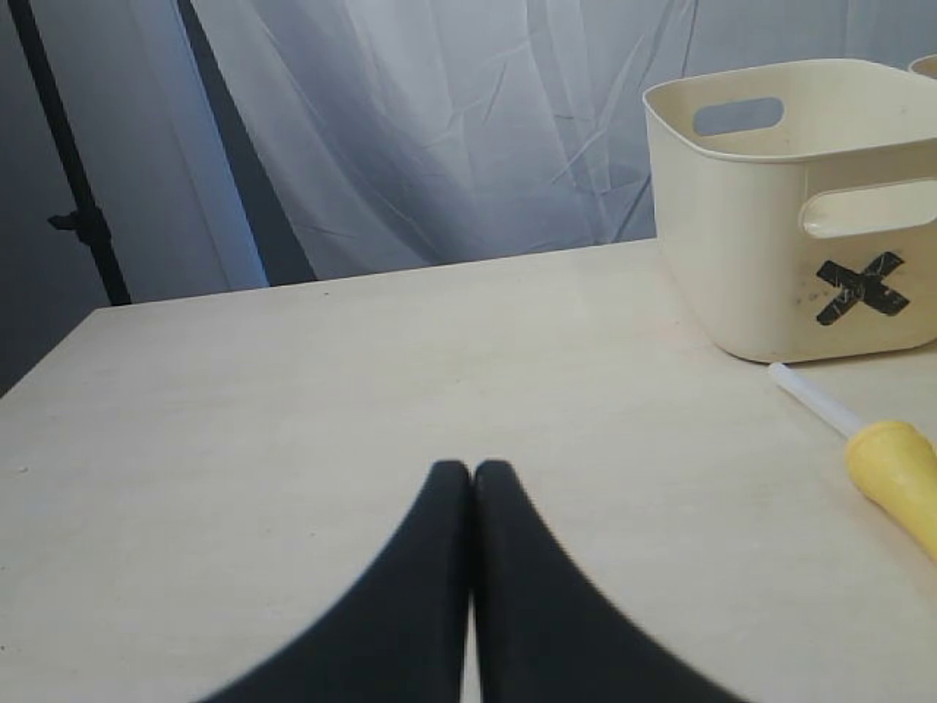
How far is the thin white stick beyond where the jaws currently end, along the gripper axis in metres? Just the number. 0.264
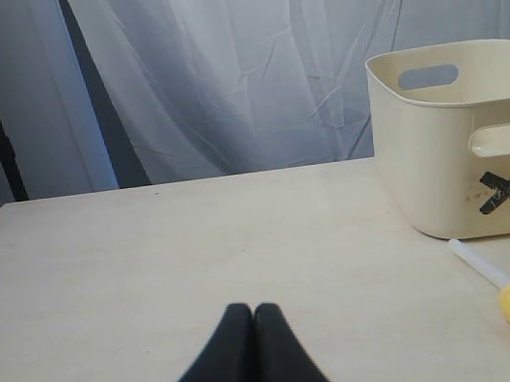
How far is the thin white stick beyond where the jaws currently end, along the gripper axis in metres? Just the number. 0.309
